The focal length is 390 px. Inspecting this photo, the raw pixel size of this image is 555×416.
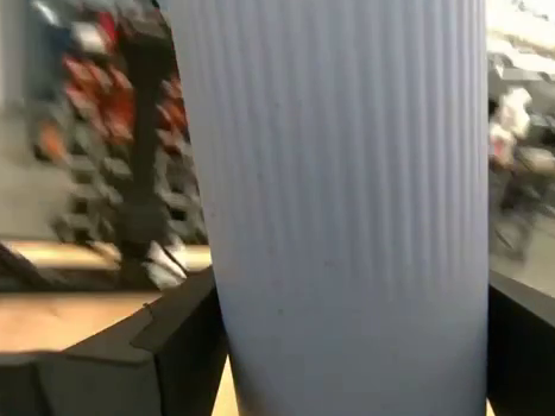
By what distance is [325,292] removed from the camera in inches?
2.52

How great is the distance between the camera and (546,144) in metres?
4.530

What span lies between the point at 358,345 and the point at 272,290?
0.018 meters

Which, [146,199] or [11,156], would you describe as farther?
[11,156]

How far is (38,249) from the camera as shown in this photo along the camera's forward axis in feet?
2.369

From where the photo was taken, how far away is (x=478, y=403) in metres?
0.077

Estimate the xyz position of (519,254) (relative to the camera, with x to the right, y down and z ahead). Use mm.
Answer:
(2491, 482, 3740)

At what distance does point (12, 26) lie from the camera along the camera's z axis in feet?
13.852

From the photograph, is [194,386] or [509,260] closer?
[194,386]

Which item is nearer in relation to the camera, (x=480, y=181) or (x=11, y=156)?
(x=480, y=181)

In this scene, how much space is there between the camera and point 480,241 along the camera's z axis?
7.0cm

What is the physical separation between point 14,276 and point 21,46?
474.8 cm

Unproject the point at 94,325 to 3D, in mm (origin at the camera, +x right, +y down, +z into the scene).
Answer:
(-260, 167, 565)

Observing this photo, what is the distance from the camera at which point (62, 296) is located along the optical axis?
620mm

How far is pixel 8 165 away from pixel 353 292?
4475 mm

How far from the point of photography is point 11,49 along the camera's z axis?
14.067ft

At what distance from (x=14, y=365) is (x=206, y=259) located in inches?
29.71
